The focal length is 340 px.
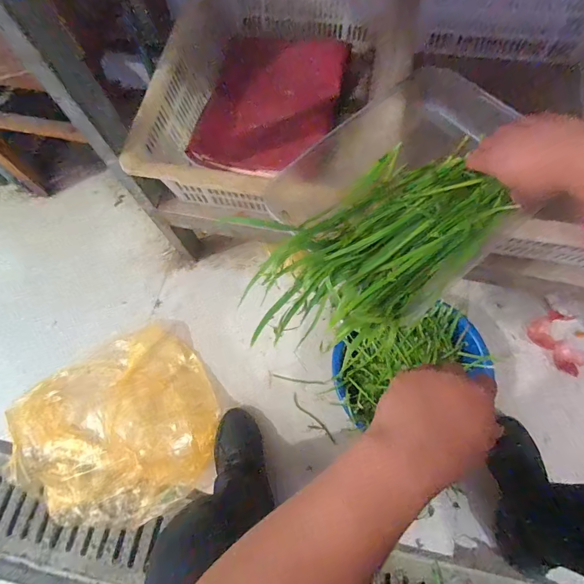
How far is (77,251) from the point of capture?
992mm

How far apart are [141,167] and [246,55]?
1.338ft

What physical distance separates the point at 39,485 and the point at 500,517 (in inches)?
39.37

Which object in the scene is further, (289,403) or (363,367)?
(289,403)

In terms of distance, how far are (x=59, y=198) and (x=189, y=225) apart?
59.4 centimetres

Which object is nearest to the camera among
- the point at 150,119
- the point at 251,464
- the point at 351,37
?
the point at 150,119

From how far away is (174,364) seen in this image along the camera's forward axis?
0.833 m

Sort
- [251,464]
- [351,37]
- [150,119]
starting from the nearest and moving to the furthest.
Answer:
1. [150,119]
2. [251,464]
3. [351,37]

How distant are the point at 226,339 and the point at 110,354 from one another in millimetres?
282

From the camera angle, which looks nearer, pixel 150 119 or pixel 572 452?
pixel 150 119

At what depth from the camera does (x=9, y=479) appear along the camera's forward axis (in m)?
0.737

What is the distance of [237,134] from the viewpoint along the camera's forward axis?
0.707m

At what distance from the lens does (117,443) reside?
743mm

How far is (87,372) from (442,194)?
852 mm

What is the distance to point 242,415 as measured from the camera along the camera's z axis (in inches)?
31.43

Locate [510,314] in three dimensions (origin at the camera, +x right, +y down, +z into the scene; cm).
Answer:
(53.7, 5.5, 84.3)

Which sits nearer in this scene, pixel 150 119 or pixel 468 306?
pixel 150 119

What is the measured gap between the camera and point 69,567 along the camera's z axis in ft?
2.352

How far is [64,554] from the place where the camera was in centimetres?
72.7

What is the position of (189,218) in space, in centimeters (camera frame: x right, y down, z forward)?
(-20.9, -15.0, 69.5)

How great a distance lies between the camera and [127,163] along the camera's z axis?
534 mm

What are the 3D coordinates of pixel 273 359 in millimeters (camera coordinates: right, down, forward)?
(-45, 164, 838)

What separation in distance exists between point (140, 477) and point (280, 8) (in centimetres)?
105.4
